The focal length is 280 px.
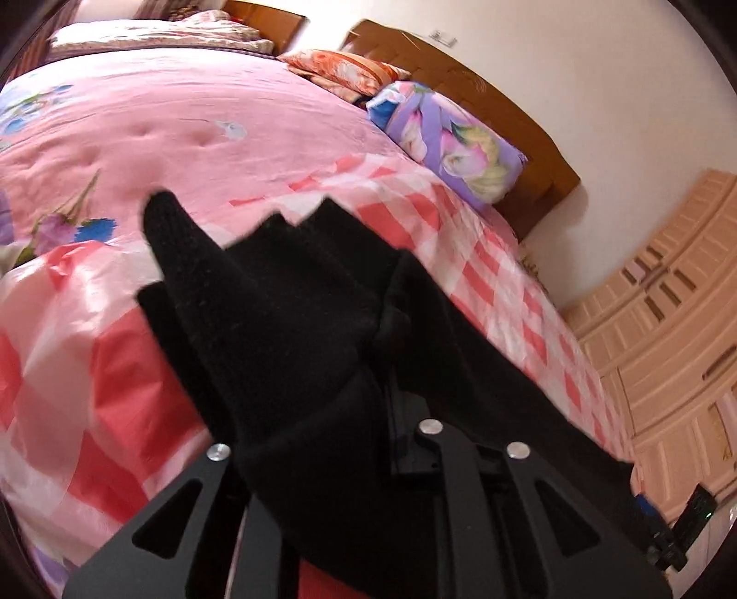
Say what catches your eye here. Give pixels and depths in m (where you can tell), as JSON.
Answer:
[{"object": "pink quilt", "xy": [161, 115], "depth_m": 0.320}, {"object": "pants", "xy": [286, 314]}, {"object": "wardrobe", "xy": [668, 323]}]

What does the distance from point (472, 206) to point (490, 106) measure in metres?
0.825

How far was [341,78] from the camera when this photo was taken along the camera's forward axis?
3.395 feet

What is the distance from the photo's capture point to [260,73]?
741 millimetres

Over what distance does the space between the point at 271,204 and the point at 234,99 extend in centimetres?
57.2

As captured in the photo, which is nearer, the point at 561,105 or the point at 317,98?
the point at 317,98

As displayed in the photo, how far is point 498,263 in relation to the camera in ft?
1.468

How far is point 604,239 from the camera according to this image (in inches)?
51.75

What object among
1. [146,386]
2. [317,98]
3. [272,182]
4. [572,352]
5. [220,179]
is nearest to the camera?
[146,386]

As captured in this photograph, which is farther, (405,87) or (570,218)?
(570,218)

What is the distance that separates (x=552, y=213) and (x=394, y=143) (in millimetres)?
1120

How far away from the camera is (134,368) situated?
0.083m

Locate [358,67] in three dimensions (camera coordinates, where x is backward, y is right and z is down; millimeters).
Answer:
(-1021, -45, -1150)

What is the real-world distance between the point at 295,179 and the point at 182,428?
1.356ft

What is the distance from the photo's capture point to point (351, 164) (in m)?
0.450

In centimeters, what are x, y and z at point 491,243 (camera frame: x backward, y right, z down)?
(-49.3, 23.4, -11.6)

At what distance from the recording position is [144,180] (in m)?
0.240

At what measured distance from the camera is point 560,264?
1534 mm
